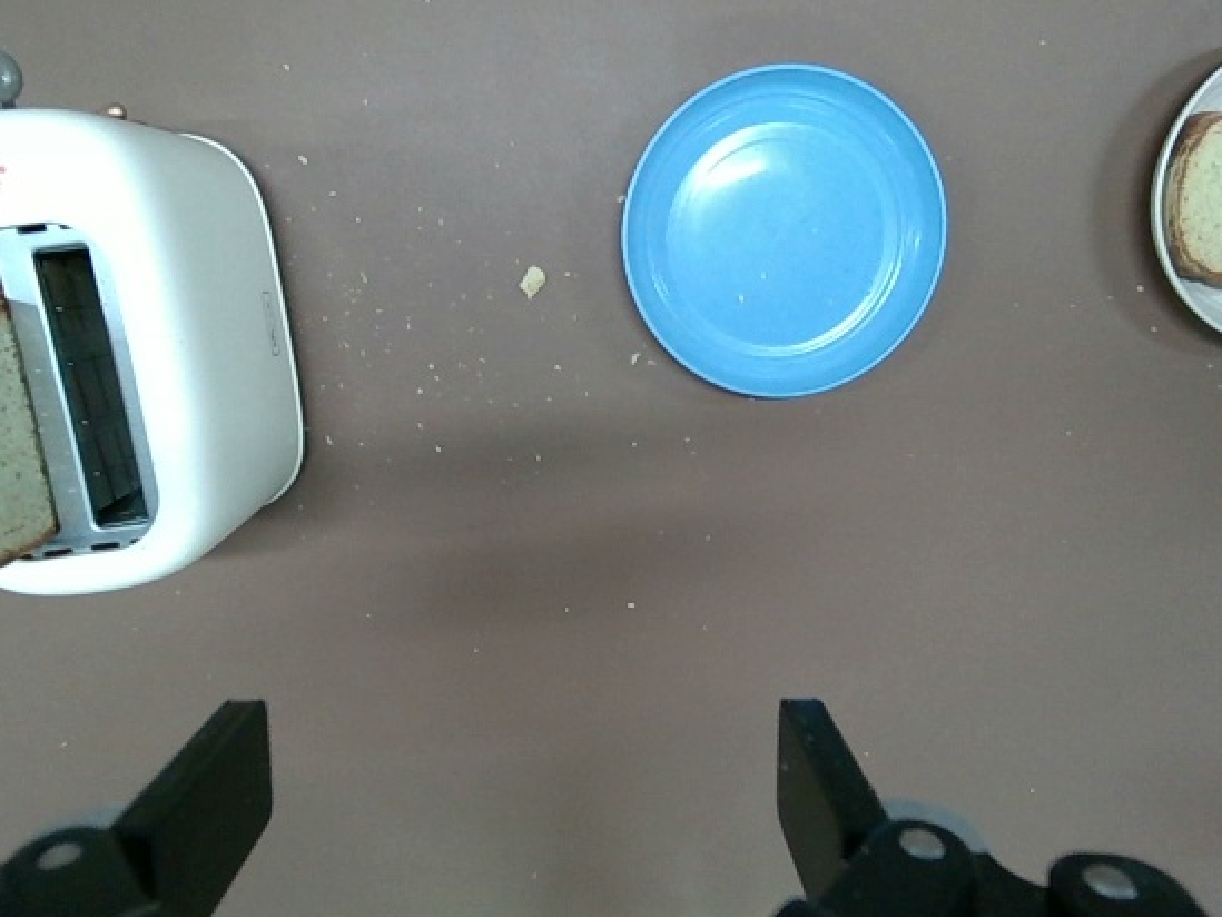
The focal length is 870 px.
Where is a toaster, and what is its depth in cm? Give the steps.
Pixel: (121, 232)
Edges: (40, 110), (141, 582)
Size in the image = √((141 − 40)² + (582 − 110)²) = 483 px
Real size ≈ 21.6 cm
Distance = focal length × real size / size in the image = 870 × 21.6 / 483 = 38.9 cm
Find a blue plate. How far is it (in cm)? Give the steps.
Pixel: (784, 205)
Edges: (784, 65), (784, 397)
Size in the image = 397 − 65 = 332 px
Real size ≈ 20.0 cm
Distance = focal length × real size / size in the image = 870 × 20.0 / 332 = 52.4 cm
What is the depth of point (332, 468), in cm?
56.0
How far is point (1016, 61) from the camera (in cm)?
53.0
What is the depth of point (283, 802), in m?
0.601
